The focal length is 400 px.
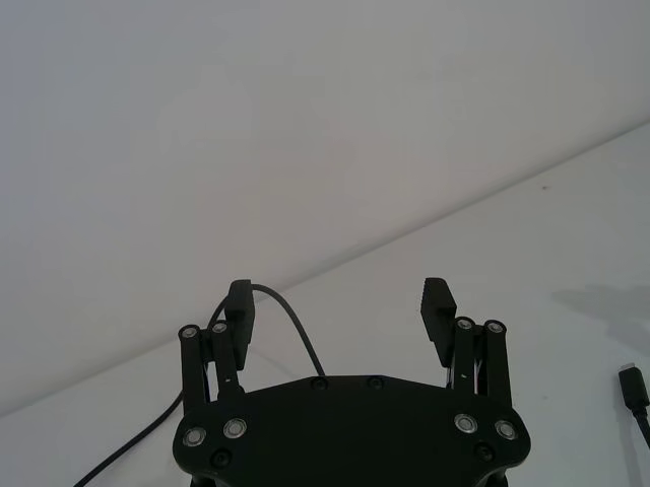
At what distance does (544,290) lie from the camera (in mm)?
349

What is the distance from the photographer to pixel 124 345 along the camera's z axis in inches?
14.38

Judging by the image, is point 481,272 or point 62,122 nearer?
point 62,122

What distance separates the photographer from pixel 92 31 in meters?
0.27

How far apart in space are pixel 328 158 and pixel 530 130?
1.023ft

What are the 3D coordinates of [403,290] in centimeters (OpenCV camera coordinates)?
(7.6, 4.4, 38.3)

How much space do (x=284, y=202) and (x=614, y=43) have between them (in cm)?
50.7

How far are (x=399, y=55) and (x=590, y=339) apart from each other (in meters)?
0.30

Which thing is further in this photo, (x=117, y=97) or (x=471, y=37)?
(x=471, y=37)

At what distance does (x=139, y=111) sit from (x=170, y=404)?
9.20 inches

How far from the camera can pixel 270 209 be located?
0.39 meters

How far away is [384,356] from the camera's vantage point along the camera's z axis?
314 mm

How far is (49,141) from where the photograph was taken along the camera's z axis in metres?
0.28

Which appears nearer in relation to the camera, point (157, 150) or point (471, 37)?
point (157, 150)

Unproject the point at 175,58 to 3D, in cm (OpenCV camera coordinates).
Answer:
(-11.3, -14.3, 30.3)

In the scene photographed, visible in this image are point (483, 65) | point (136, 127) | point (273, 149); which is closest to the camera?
point (136, 127)

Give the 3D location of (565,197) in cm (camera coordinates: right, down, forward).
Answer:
(30.0, -6.0, 49.3)

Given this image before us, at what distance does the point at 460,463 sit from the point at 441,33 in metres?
0.42

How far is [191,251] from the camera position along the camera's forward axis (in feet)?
1.20

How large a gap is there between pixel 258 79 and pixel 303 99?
0.154 feet

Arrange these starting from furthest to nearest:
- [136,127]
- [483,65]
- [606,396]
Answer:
[483,65]
[136,127]
[606,396]

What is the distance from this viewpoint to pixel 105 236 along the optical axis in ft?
1.06

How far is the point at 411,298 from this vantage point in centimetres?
37.1
